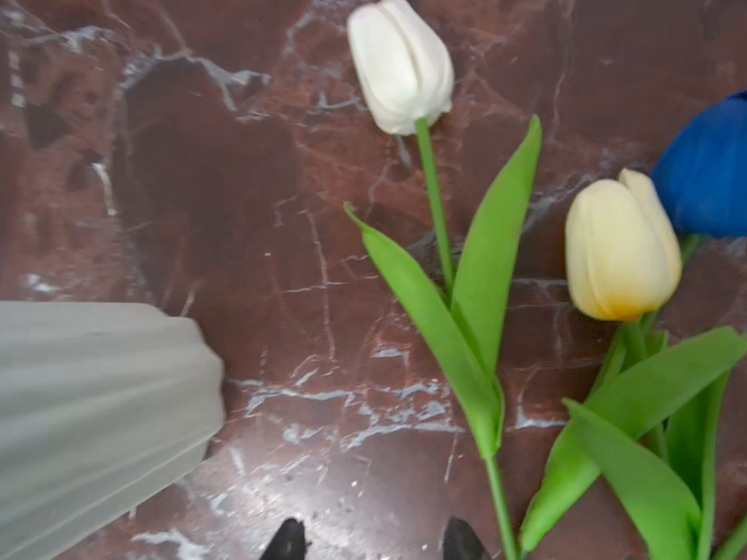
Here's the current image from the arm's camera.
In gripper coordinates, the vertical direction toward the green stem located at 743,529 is down.
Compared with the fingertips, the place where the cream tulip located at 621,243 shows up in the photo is higher.
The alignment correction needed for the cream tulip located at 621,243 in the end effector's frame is 85mm right and 54mm up.
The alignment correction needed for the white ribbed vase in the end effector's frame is 89mm left and 22mm up.
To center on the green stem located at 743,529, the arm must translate right.
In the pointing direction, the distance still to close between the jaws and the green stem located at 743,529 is 32mm.
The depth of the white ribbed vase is 100mm.
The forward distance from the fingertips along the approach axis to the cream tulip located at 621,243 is 59mm.
